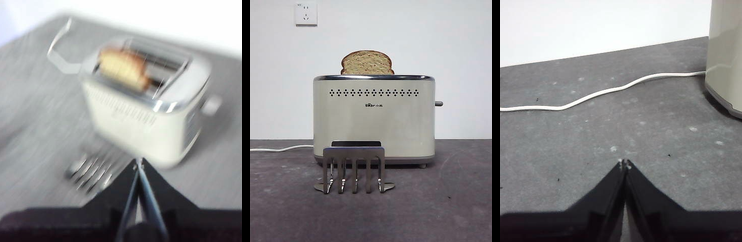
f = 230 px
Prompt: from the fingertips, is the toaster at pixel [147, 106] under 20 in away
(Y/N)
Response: Y

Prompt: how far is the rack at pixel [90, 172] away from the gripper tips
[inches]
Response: 16.1 in

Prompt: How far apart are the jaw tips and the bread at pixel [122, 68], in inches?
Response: 12.3 in

